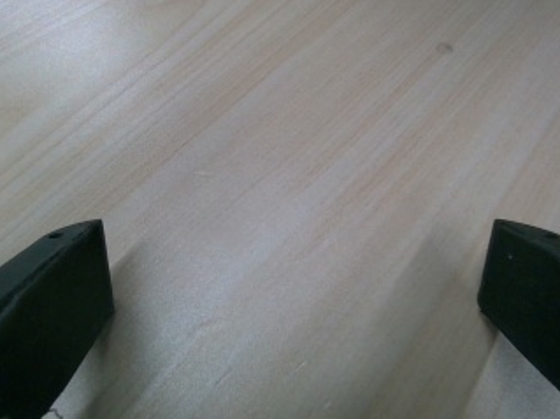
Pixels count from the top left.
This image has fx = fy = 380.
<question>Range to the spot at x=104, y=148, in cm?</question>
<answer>Approx. 12.0 centimeters</answer>
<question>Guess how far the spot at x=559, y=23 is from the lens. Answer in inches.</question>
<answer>Approx. 6.0 inches</answer>
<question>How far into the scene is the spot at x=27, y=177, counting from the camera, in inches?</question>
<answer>Approx. 4.5 inches</answer>
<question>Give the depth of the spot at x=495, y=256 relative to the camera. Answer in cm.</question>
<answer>Approx. 8.4 centimeters</answer>
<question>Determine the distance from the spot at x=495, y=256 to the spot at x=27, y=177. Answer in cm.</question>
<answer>Approx. 13.0 centimeters</answer>
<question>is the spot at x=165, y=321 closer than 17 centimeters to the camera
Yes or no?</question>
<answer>Yes</answer>
